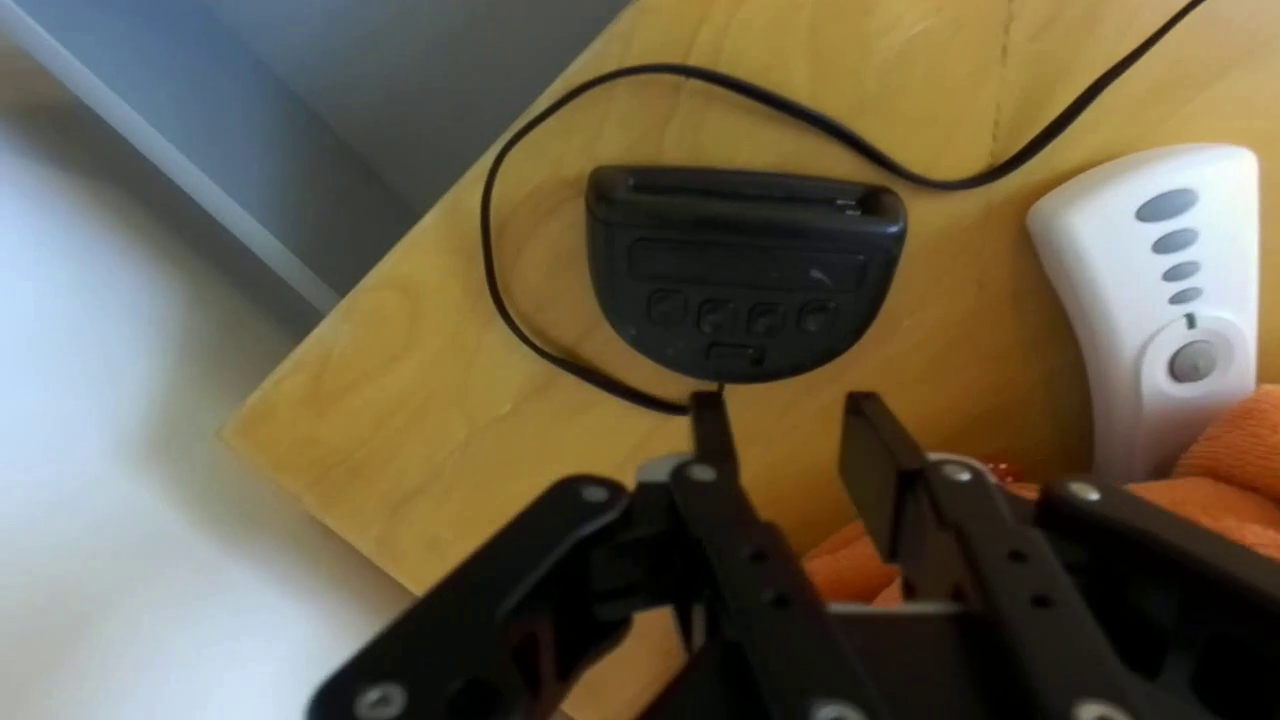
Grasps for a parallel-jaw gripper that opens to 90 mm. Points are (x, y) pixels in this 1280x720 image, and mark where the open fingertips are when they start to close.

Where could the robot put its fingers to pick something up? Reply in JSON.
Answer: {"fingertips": [[689, 388], [700, 128]]}

